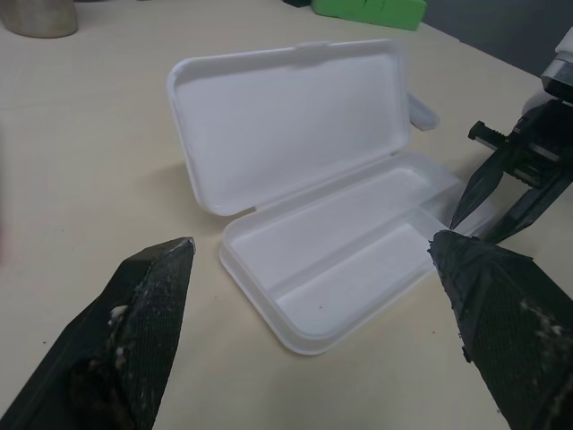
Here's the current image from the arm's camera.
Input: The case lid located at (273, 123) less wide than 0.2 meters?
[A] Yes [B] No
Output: A
